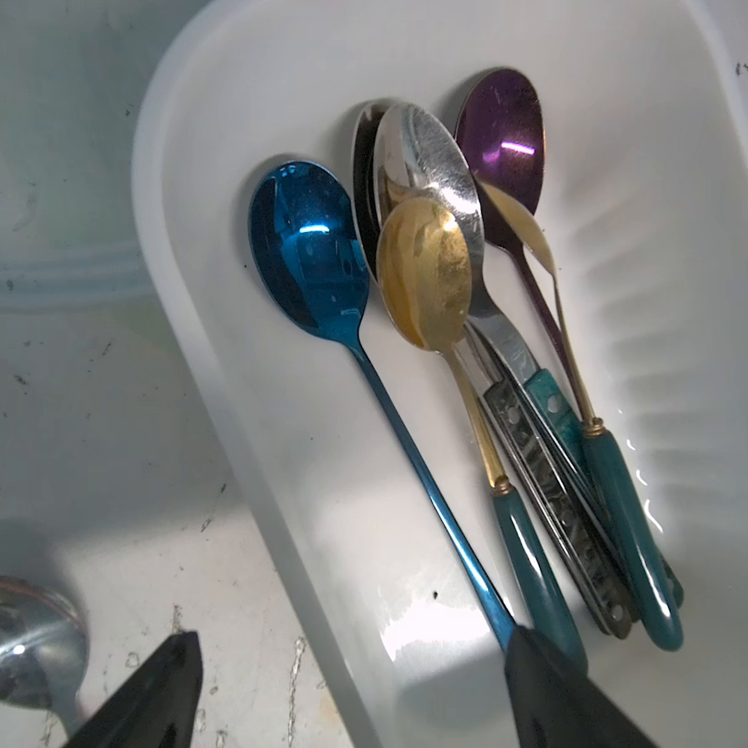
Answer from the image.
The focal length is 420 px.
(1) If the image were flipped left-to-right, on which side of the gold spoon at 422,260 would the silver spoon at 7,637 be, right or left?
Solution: right
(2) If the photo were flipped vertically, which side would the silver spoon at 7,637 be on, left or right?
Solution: left
